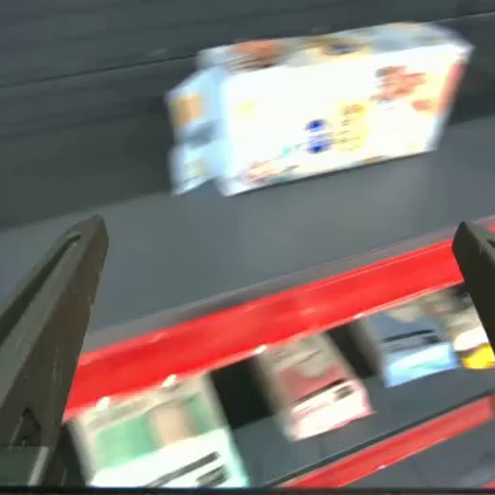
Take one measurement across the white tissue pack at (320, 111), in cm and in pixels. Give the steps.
Actual span ≈ 10.9 cm
Opposite edges: (311, 36), (328, 172)
Span in pixels = sqrt((328 - 311)^2 + (172 - 36)^2) = 137 px
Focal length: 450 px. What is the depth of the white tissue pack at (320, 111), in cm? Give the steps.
Distance from the camera = focal length * actual span / span in pixels = 450 * 10.9 / 137 = 35.8 cm
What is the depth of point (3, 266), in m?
0.343
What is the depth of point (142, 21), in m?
0.457
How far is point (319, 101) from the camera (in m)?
0.341
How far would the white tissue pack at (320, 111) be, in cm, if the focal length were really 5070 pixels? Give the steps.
Distance from the camera = focal length * actual span / span in pixels = 5070 * 10.9 / 137 = 403.4 cm
